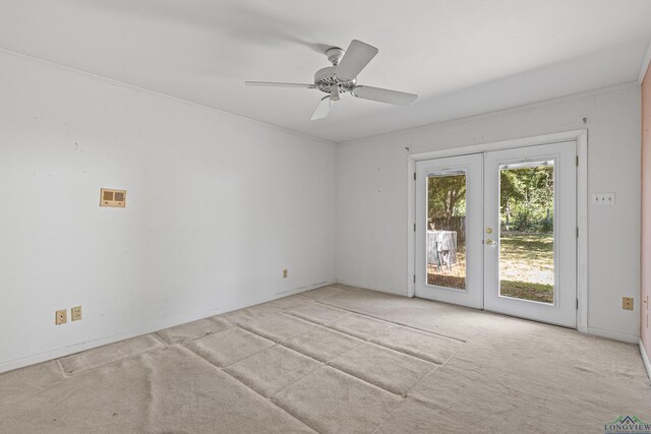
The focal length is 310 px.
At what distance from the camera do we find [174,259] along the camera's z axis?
11.0ft

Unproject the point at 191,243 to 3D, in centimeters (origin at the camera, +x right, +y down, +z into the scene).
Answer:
(-152, 30, 351)

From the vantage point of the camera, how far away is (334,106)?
3.54 metres

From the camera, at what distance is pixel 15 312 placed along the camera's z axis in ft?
7.91

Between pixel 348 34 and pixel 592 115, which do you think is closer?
pixel 348 34

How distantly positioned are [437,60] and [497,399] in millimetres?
2516

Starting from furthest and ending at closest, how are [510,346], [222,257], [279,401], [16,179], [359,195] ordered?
[359,195] → [222,257] → [510,346] → [16,179] → [279,401]

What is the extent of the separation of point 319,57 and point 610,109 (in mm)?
2881

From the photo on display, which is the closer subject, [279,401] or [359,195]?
[279,401]

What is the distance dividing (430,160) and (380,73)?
1.97m

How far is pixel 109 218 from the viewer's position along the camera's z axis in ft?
9.52

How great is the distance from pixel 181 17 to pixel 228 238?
8.08 feet

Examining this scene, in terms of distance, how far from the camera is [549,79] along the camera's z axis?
282 cm

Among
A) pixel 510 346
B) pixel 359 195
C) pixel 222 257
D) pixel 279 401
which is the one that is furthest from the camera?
pixel 359 195

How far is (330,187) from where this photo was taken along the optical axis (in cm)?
530

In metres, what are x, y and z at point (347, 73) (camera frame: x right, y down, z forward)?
(0.15, -0.97, 2.10)

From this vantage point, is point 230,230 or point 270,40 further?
point 230,230

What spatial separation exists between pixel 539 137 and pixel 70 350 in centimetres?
502

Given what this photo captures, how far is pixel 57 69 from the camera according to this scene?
2.59 metres

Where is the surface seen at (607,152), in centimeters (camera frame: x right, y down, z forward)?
(275, -62, 302)

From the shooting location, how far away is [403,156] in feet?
14.9

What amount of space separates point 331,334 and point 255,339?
0.74 meters

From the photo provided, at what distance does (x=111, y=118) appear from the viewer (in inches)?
114
